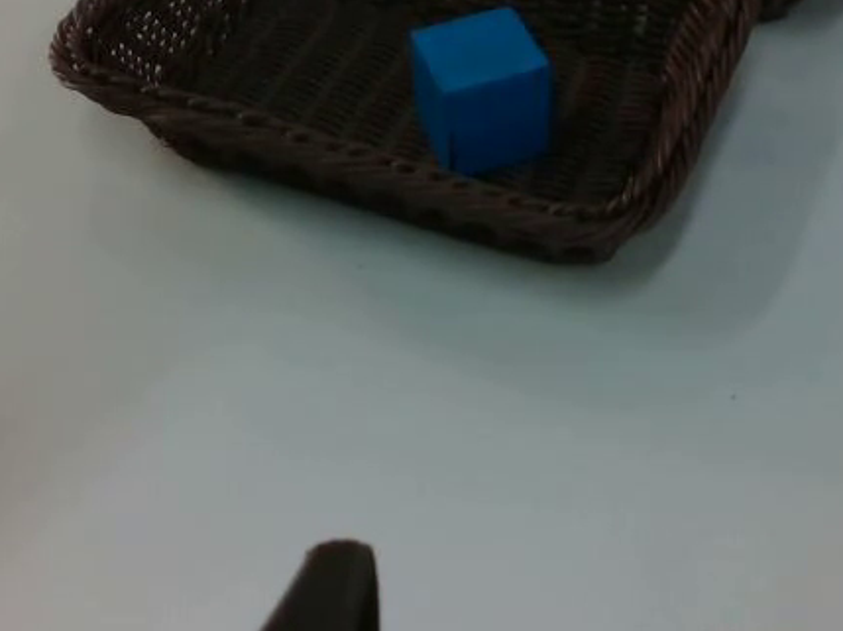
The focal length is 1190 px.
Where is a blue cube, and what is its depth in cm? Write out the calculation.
Pixel: (480, 89)
Opposite edges: (466, 15), (504, 168)
Size in the image = √((504 − 466)² + (168 − 15)²) = 158 px
True size ≈ 7.0 cm
Depth = focal length × true size ÷ size in the image = 1190 × 7.0 ÷ 158 = 52.7 cm
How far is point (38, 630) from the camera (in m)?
0.425
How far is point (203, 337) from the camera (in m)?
0.510
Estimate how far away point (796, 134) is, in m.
0.574
